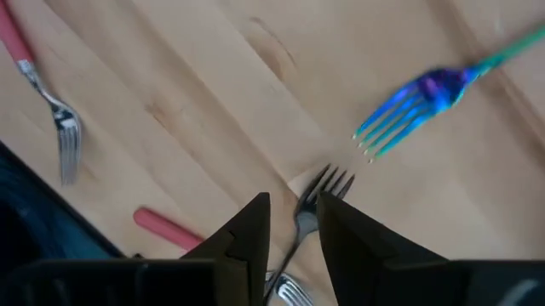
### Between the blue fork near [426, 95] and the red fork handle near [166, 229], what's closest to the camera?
the blue fork

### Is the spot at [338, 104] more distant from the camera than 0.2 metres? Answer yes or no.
no

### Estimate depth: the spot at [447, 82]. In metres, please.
approx. 0.149 metres

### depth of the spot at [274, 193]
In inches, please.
approx. 8.1 inches

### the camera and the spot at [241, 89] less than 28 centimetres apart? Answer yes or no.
yes

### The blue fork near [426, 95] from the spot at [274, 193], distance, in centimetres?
approx. 11.7 centimetres

